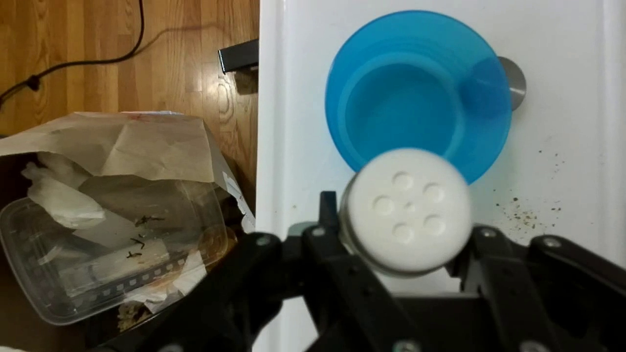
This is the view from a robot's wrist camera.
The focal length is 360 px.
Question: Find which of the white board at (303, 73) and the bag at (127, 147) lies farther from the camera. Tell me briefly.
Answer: The more distant is the bag.

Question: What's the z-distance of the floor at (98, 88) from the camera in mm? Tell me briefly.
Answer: It's about 1248 mm away.

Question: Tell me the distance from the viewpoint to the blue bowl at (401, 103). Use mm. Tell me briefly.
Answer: Approximately 270 mm.

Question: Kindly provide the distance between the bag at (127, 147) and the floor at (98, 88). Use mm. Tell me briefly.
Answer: About 1019 mm.

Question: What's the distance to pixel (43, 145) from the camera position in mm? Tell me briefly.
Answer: Somewhere near 337 mm.

